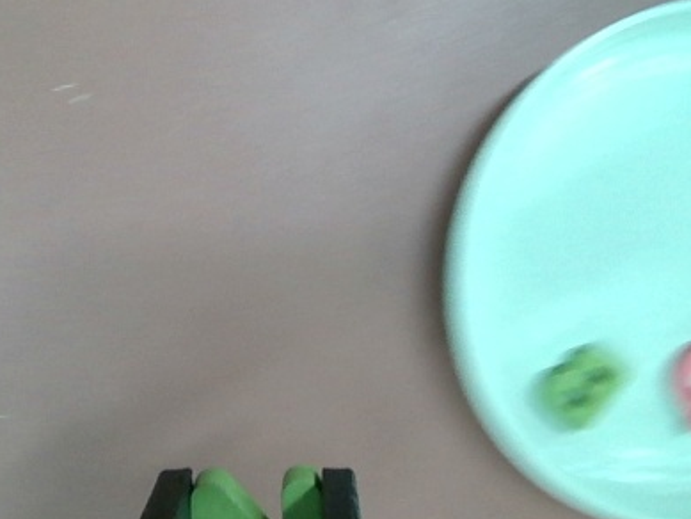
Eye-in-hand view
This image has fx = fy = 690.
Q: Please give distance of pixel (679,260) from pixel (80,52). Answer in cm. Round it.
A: About 25 cm, straight-line.
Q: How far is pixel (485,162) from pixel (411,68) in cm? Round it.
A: Looks like 5 cm.
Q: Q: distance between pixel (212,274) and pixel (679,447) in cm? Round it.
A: Roughly 20 cm in a straight line.
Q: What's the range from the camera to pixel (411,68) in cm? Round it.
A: It's 27 cm away.
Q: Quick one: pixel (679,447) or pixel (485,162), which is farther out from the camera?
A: Pixel (679,447) sits farther back.
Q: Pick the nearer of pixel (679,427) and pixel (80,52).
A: The nearer one is pixel (80,52).
